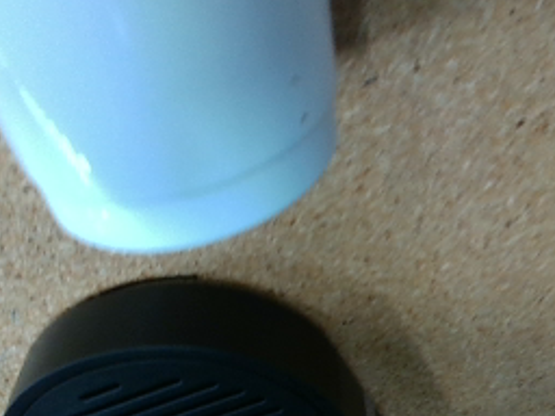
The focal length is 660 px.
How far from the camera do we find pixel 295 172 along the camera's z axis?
126 millimetres

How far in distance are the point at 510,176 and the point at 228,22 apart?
11.4 centimetres

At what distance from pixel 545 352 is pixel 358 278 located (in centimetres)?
7.8

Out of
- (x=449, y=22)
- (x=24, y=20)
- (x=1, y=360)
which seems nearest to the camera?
(x=24, y=20)

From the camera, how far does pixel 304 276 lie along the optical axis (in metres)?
0.21

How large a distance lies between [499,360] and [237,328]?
10.1cm

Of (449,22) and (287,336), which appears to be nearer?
(449,22)

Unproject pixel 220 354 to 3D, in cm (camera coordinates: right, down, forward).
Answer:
(-1.7, 4.2, 19.3)

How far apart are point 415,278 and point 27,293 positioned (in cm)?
12.5

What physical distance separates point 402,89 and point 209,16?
8.2cm

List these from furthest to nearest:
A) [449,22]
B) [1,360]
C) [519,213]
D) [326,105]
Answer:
[1,360], [519,213], [449,22], [326,105]

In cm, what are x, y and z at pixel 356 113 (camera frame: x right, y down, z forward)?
(2.1, -2.6, 17.9)

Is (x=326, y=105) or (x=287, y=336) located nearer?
(x=326, y=105)

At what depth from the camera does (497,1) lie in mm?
161

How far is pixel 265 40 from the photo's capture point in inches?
4.38

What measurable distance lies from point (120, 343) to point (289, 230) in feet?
0.19

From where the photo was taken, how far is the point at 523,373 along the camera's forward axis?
0.24m

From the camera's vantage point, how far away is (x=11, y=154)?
18.9 cm

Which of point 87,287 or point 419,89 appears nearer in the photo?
point 419,89

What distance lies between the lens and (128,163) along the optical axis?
11.5 centimetres

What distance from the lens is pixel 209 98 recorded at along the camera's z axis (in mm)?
111

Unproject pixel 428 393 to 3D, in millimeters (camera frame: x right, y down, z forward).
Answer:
(57, 70, 248)

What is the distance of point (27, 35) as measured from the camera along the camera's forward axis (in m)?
0.10
